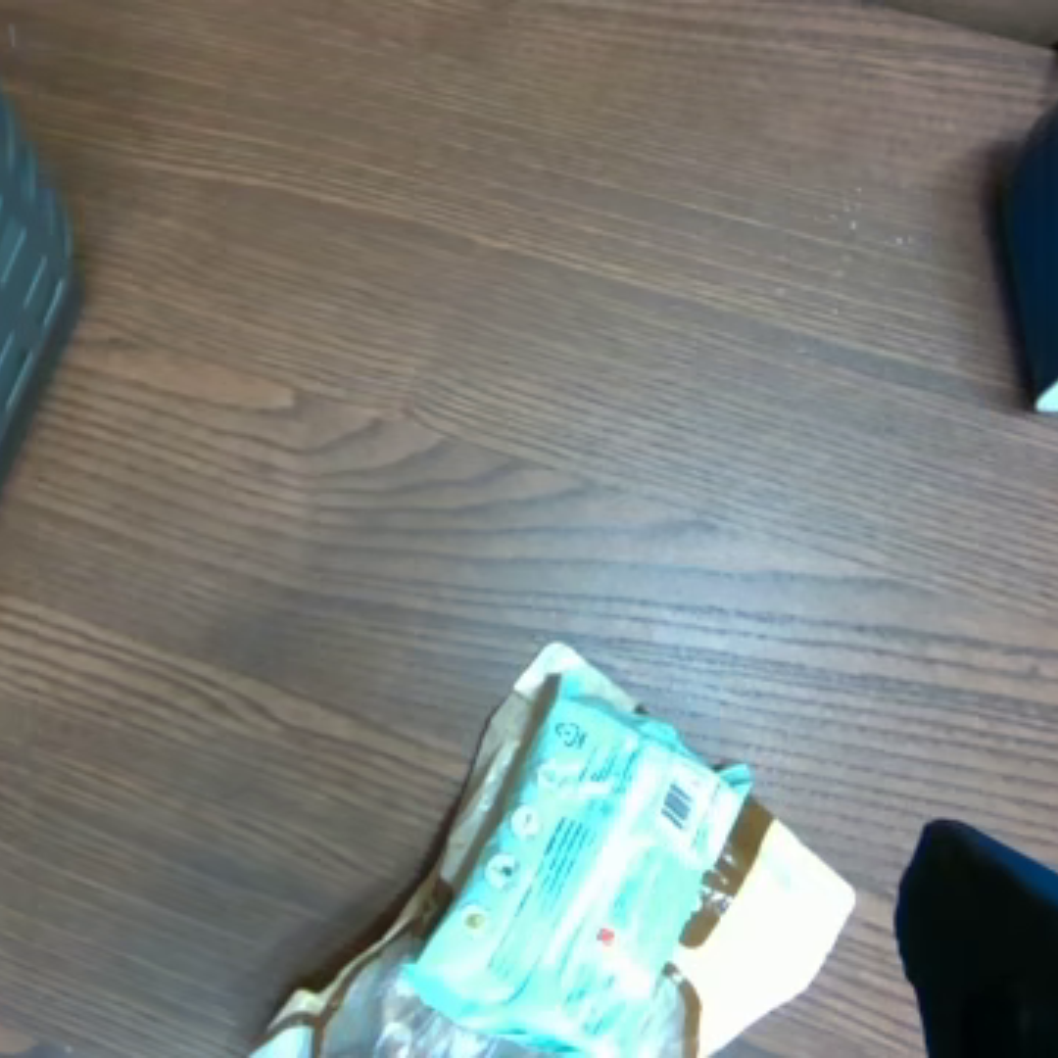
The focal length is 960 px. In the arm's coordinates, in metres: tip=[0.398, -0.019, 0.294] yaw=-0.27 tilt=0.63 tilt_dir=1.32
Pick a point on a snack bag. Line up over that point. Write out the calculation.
Snack bag: at (627, 912)
Where the gripper would land: (426, 743)
Offset right in the image ≈ 0.070 m
Offset up in the image ≈ -0.055 m
Image right, in the arm's axes = (cos(yaw), sin(yaw)) = (cos(-0.27), sin(-0.27)) = (0.964, -0.267)
Image up, in the arm's axes = (-sin(yaw), cos(yaw)) = (0.267, 0.964)
Move = offset right × image right + offset up × image up = 0.070 × (0.964, -0.267) + (-0.055) × (0.267, 0.964) = (0.053, -0.072) m
Target = tip + move = (0.398, -0.019) + (0.053, -0.072) = (0.451, -0.091) m
Distance to move = √(0.053² + (-0.072)²) = 0.089 m
Lined up before moving (within 0.02 m)? 0.089 ≥ 0.02, so no
